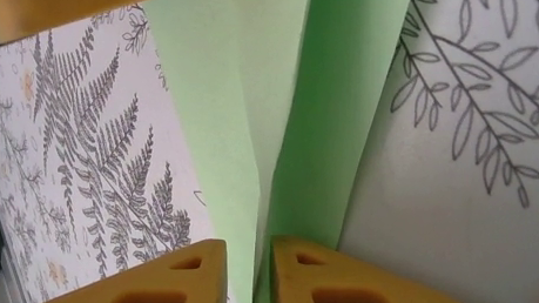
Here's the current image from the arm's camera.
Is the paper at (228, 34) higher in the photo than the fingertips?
yes
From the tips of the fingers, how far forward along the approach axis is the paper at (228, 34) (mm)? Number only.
30
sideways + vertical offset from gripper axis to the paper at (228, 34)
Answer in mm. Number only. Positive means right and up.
[-5, 37]
